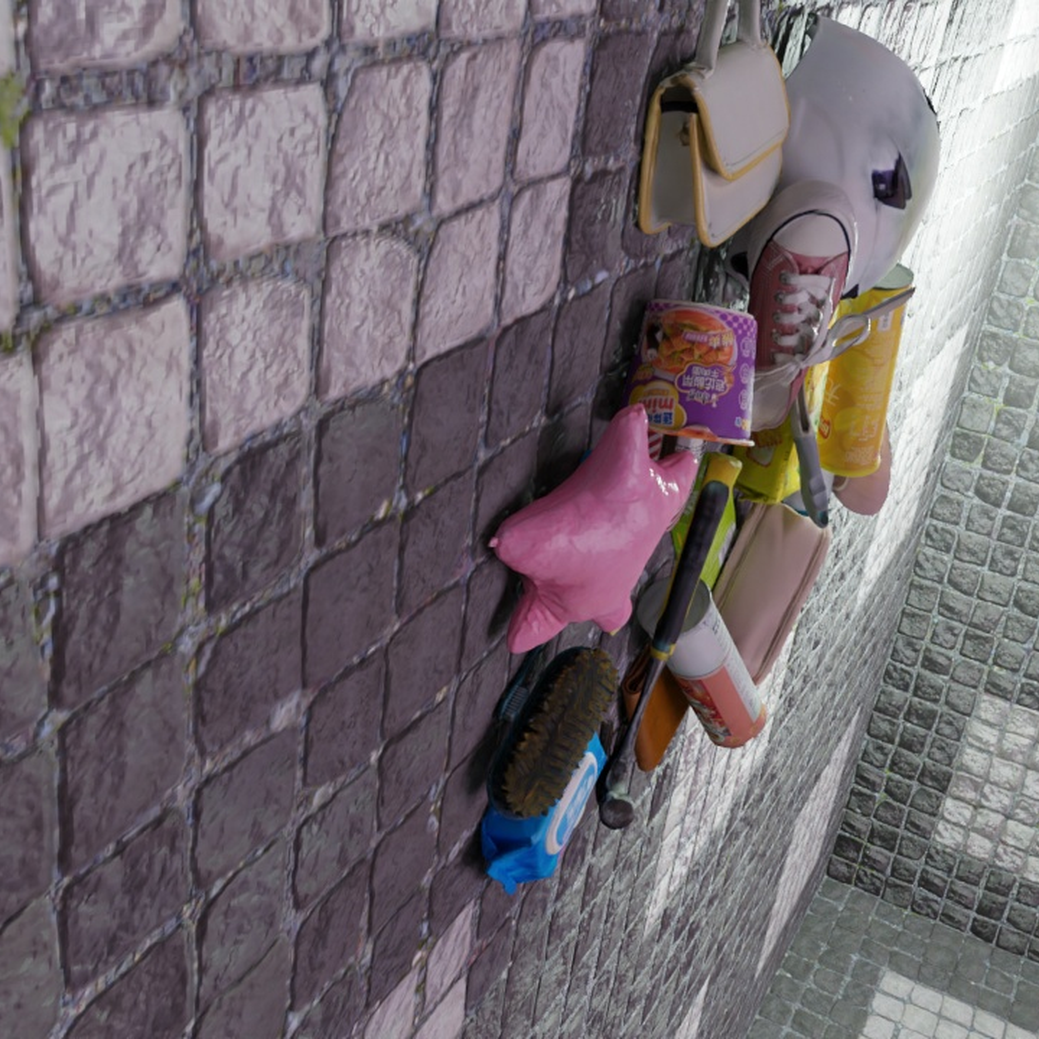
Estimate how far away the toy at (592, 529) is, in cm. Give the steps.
Edges: (506, 643), (697, 461)
Actual size across the line of sight ~ 18.3 cm
Size in pixels = sqrt((697 - 506)**2 + (643 - 461)**2) = 264 px
Focal length ~ 1320 px
Depth = focal length * actual size / size in pixels = 1320 * 18.3 / 264 = 91.5 cm
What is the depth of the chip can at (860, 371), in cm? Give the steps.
Edges: (895, 266), (855, 478)
Actual size across the line of sight ~ 21.5 cm
Size in pixels = sqrt((895 - 855)**2 + (478 - 266)**2) = 216 px
Depth = focal length * actual size / size in pixels = 1320 * 21.5 / 216 = 131.4 cm
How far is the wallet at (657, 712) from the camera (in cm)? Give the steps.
Edges: (637, 654), (663, 760)
Actual size across the line of sight ~ 11.0 cm
Size in pixels = sqrt((663 - 637)**2 + (760 - 654)**2) = 109 px
Depth = focal length * actual size / size in pixels = 1320 * 11.0 / 109 = 133.2 cm
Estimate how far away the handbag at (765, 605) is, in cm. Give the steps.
Edges: (826, 527), (754, 682)
Actual size across the line of sight ~ 19.0 cm
Size in pixels = sqrt((826 - 754)**2 + (682 - 527)**2) = 171 px
Depth = focal length * actual size / size in pixels = 1320 * 19.0 / 171 = 146.7 cm
